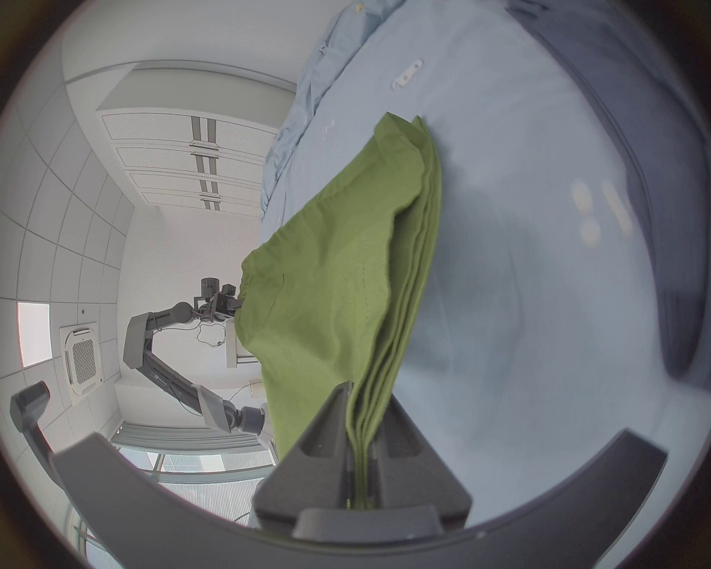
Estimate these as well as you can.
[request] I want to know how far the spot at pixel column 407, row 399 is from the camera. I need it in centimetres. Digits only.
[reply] 13
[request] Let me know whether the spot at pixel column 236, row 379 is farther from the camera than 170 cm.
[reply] Yes.
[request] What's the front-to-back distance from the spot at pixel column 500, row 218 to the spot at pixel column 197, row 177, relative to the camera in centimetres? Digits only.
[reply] 128
